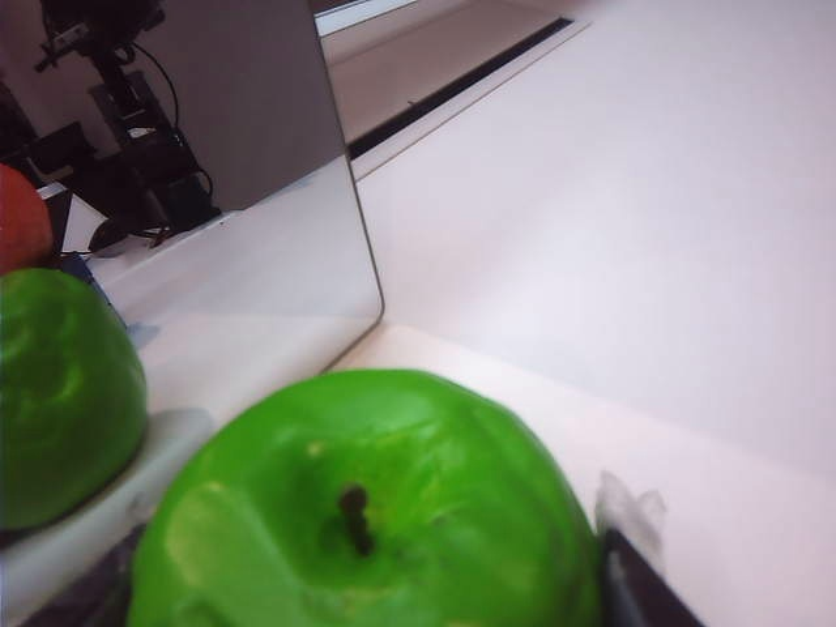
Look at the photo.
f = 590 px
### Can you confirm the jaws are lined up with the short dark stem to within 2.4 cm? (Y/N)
Y

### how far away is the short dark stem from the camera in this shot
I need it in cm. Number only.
9.1

